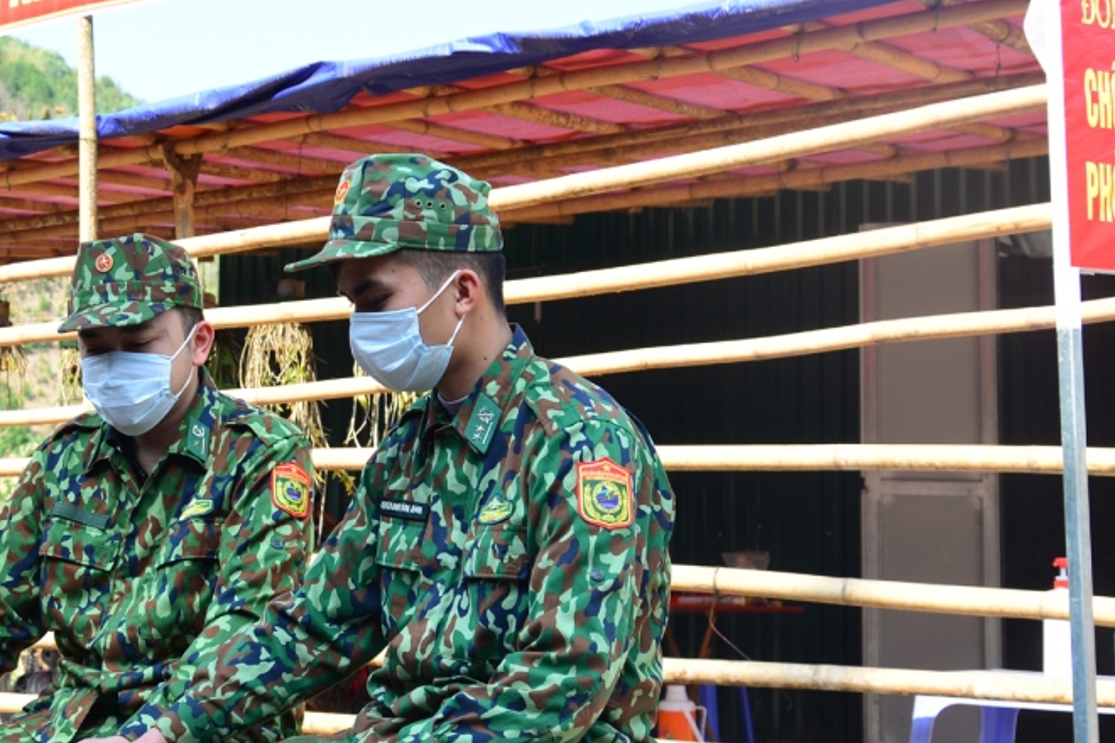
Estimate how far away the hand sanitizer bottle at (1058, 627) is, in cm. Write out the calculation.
Edge pixels: (1056, 558), (1057, 677)
Real size ≈ 30.2 cm
Size in pixels = sqrt((1057 - 1056)^2 + (677 - 558)^2) = 119 px
Focal length ≈ 1700 px
Depth = focal length * real size / size in pixels = 1700 * 30.2 / 119 = 431.4 cm
